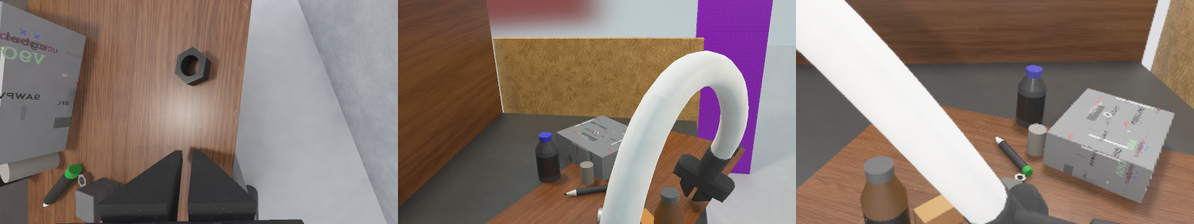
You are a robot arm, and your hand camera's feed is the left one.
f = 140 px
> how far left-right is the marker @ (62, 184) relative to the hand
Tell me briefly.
172 mm left, roughly.
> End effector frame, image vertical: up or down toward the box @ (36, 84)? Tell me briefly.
Up from the camera's view.
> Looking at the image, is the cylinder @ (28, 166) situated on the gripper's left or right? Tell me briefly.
Left!
